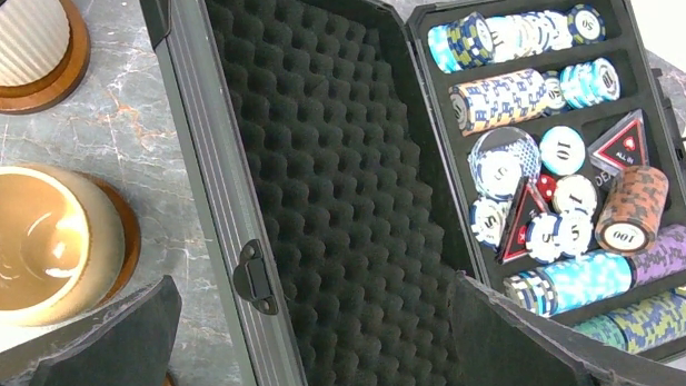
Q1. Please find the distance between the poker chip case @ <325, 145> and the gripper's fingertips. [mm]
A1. 168 mm.

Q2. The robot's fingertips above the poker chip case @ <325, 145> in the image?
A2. No.

